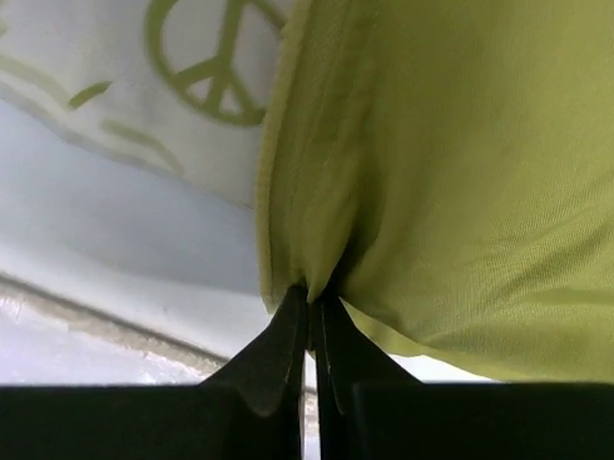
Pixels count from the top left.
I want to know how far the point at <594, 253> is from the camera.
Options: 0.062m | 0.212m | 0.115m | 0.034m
0.115m
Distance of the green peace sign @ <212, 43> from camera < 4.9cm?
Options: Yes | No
No
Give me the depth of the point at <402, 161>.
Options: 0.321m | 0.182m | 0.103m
0.103m
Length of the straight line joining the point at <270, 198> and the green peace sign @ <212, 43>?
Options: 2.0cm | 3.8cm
3.8cm
